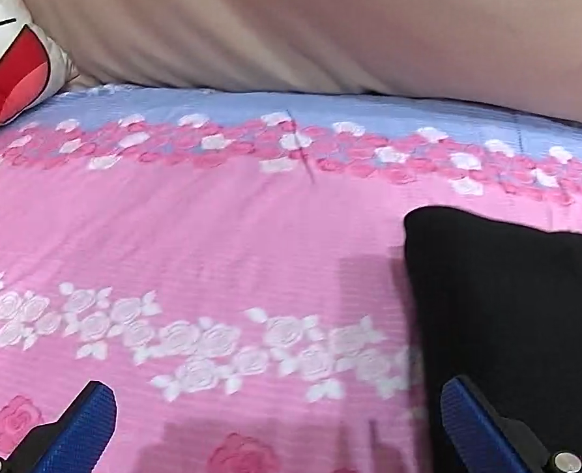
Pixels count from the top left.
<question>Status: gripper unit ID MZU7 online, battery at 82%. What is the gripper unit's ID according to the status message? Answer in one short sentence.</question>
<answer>The gripper unit's ID is MZU7.</answer>
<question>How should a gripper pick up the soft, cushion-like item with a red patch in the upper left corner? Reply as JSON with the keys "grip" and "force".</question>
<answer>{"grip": "pinch a soft edge or corner", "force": "gentle"}</answer>
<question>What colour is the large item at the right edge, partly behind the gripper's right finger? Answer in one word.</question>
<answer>Black</answer>
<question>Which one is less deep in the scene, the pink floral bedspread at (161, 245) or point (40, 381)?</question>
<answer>Point (40, 381) is closer to the camera.</answer>
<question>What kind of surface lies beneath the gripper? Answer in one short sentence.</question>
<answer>It is a pink fabric cover patterned with flowers.</answer>
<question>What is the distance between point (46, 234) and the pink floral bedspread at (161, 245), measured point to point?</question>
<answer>The distance is about 11.7 centimetres.</answer>
